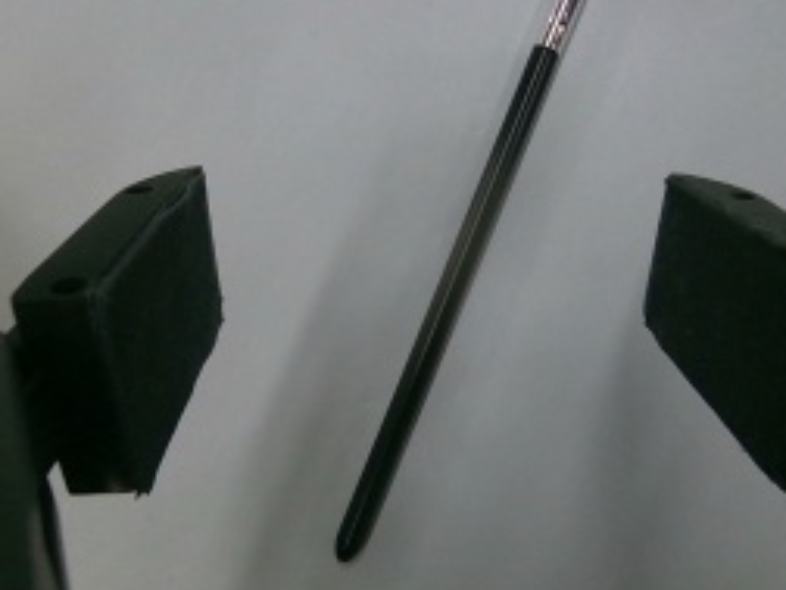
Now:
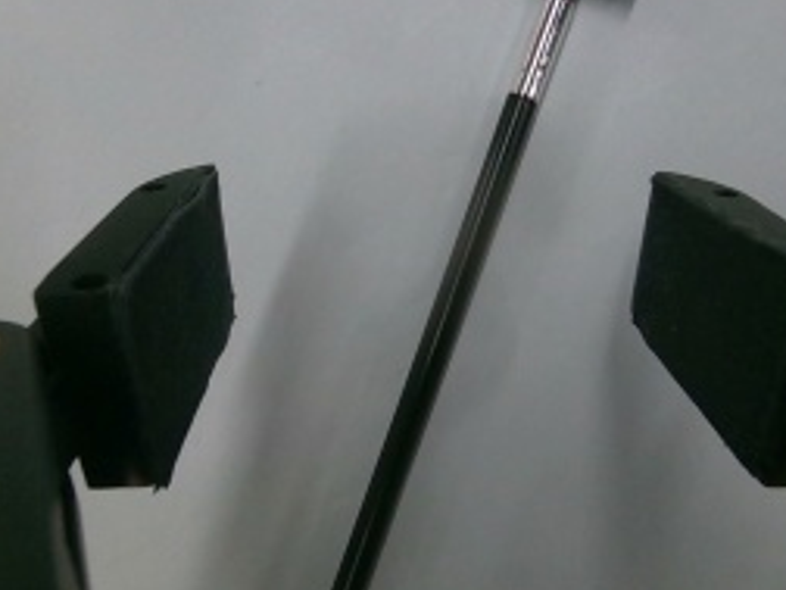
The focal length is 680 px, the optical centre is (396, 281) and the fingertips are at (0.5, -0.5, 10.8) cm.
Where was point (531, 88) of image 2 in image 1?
[554, 41]
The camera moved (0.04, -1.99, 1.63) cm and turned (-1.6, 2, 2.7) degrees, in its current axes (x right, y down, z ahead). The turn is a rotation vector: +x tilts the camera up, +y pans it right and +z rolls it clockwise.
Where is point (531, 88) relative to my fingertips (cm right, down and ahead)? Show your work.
In image 1: (554, 41)
Lens distortion: small
Without the rotation = (554, 41) rotated by (1.6, -2, -2.7) degrees = (519, 15)
Disparity in y = 15 - 88 = -73 px
Pixels from centre = 15 - 281 = -266 px
Depth = (focal length × move down - pixels from centre × move ahead) / disparity = (680 × (-1.99) - (-266) × 1.63) / (-73) = (-1353.2 - (-433.58)) / (-73) = -919.62 / (-73) = 12.6 cm
Right of the camera = (x - centre x) × depth / focal length = (531 - 396) × 12.6 / 680 = 2.5 cm
Down from the camera = (y - centre y) × depth / focal length = (88 - 281) × 12.6 / 680 = -3.6 cm
Offset = (right, down, depth) - fingertips = (2.5, -3.6, 12.6) - (0.5, -0.5, 10.8) = (2.0, -3.1, 1.8) cm
Would the fingertips close on that exact spot? no
